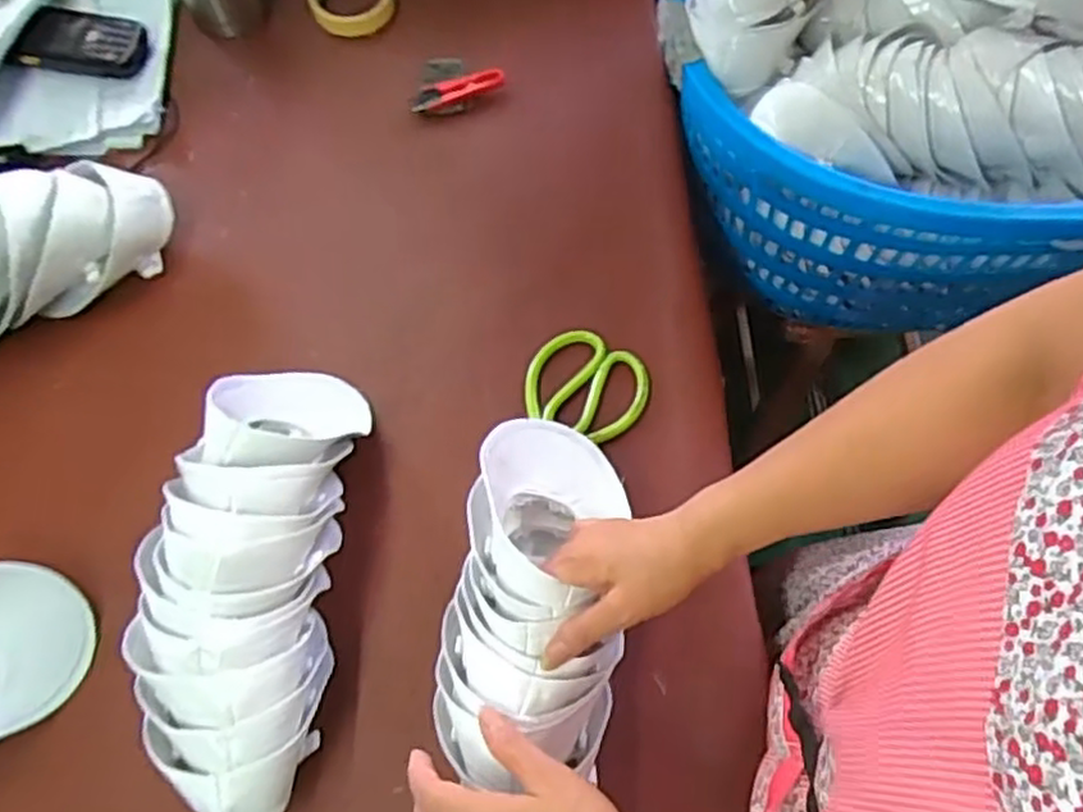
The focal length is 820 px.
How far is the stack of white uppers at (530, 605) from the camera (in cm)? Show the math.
Endpoints: (573, 428), (499, 791)
Real size: about 26.2 cm
Apparent size = sqrt((573 - 499)^2 + (791 - 428)^2) = 370 px
Depth = focal length * real size / apparent size = 820 * 26.2 / 370 = 58.1 cm
